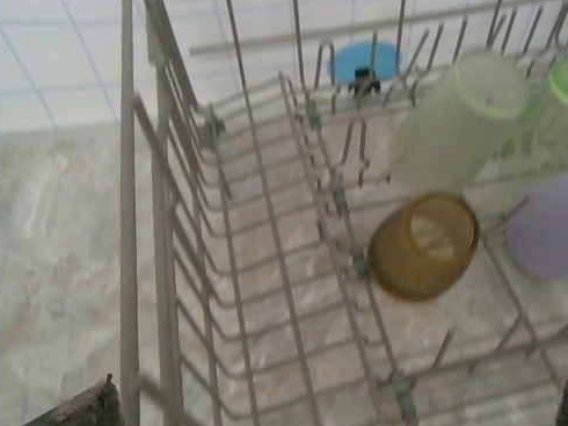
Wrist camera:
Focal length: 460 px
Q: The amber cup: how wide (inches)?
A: 3.5 inches
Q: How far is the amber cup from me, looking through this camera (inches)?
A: 11.3 inches
